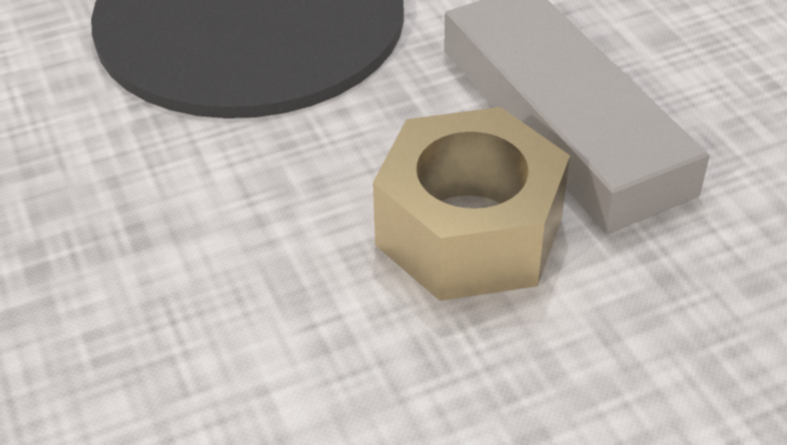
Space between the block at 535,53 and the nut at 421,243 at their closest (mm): 6mm
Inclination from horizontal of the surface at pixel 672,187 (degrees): 90°
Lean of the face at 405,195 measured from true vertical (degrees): 90°
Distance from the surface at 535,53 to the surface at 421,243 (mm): 71mm
